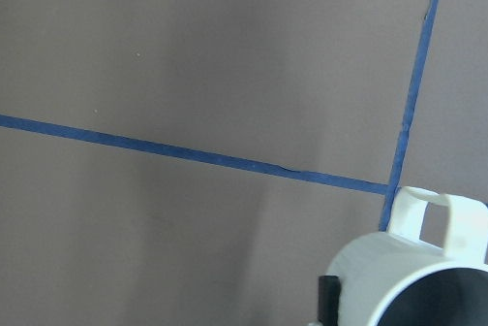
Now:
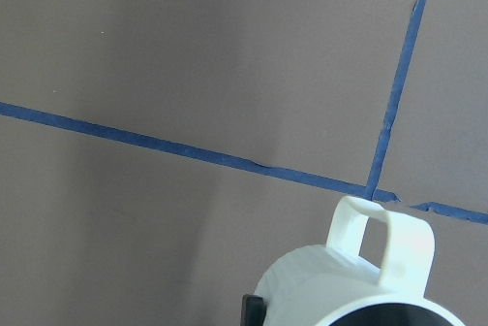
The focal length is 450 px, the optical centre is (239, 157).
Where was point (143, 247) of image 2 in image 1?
[183, 252]
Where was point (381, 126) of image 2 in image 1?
[399, 128]
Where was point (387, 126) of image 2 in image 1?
[406, 128]
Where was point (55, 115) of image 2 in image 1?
[97, 133]
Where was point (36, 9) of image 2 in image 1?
[77, 35]
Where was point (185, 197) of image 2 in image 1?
[220, 203]
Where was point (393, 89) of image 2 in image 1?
[409, 93]
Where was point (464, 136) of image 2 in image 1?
[478, 133]
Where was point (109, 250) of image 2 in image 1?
[151, 256]
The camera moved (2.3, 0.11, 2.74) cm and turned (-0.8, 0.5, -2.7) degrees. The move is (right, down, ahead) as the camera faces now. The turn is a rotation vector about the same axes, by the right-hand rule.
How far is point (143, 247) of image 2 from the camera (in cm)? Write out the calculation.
Match in image 1: (183, 252)
Lens distortion: small
Corrected for the turn = (183, 252) rotated by (0.8, -0.5, 2.7) degrees = (175, 243)
Parallax in x = 175 - 143 = 32 px
Pixels from centre = 175 - 239 = -64 px
Depth = (focal length × move right - pixels from centre × move ahead) / parallax = (450 × 2.3 - (-64) × 2.74) / 32 = (1035 - (-175.36)) / 32 = 1210.36 / 32 = 37.8 cm
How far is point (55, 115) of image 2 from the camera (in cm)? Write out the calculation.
Match in image 1: (97, 133)
Lens distortion: small
Corrected for the turn = (97, 133) rotated by (0.8, -0.5, 2.7) degrees = (94, 120)
Parallax in x = 94 - 55 = 39 px
Pixels from centre = 94 - 239 = -145 px
Depth = (focal length × move right - pixels from centre × move ahead) / parallax = (450 × 2.3 - (-145) × 2.74) / 39 = (1035 - (-397.3)) / 39 = 1432.3 / 39 = 36.7 cm
